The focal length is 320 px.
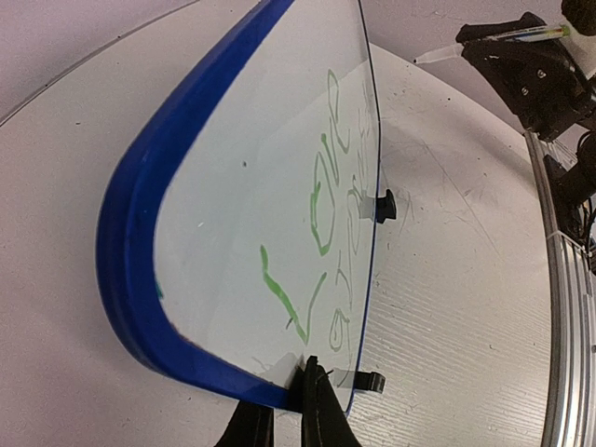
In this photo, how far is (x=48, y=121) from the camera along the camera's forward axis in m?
0.274

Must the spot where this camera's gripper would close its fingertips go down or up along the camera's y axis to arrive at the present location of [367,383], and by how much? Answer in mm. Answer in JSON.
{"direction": "down", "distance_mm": 71}

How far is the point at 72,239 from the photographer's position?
0.220 m

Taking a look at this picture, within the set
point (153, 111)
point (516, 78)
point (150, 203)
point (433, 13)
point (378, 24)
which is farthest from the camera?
point (378, 24)

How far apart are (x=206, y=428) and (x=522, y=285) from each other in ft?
1.218

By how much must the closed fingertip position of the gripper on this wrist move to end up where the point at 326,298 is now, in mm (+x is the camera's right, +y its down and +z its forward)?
(13, -22, 19)

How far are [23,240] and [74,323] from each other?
0.304 ft

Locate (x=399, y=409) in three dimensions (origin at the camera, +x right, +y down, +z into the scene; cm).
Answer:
(8.7, 15.3, 21.2)

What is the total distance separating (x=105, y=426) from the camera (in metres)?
0.158

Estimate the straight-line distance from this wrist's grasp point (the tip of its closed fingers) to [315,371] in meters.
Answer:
0.017

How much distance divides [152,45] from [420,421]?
0.547 meters

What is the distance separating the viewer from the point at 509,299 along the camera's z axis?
0.965ft

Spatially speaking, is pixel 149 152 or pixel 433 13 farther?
pixel 433 13

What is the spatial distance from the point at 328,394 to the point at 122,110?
1.132 ft

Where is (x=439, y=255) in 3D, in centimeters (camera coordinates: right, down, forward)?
(15.3, 3.9, 30.1)

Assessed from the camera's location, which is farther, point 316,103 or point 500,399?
point 500,399

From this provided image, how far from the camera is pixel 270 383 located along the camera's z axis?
0.220 feet

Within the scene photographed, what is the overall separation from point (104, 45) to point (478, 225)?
0.599 meters

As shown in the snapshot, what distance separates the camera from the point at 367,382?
20.9 centimetres

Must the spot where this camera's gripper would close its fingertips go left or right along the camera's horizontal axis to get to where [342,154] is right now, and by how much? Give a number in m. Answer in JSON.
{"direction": "right", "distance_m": 0.023}

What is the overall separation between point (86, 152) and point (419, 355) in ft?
1.195

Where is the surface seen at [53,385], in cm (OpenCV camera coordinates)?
(-16.8, 11.9, 16.0)

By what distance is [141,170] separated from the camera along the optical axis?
0.114 ft

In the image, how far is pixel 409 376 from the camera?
0.747ft

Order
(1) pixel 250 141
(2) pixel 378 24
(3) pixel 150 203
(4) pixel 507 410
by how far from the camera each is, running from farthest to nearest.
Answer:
1. (2) pixel 378 24
2. (4) pixel 507 410
3. (1) pixel 250 141
4. (3) pixel 150 203

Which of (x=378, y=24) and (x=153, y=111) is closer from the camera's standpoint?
(x=153, y=111)

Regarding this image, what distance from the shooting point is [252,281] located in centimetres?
5.9
